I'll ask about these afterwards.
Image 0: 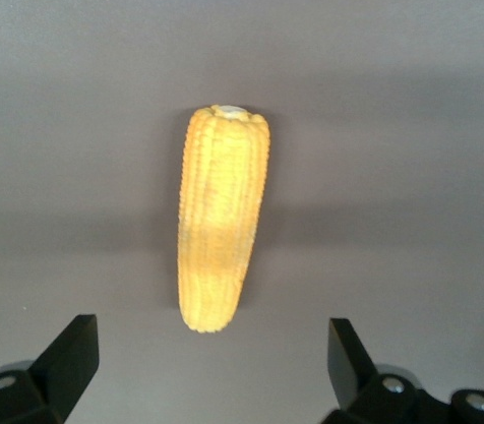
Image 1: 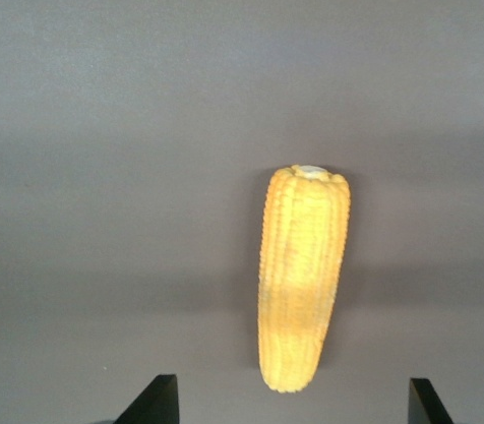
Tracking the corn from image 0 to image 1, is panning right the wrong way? no
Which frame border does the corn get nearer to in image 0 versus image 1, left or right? left
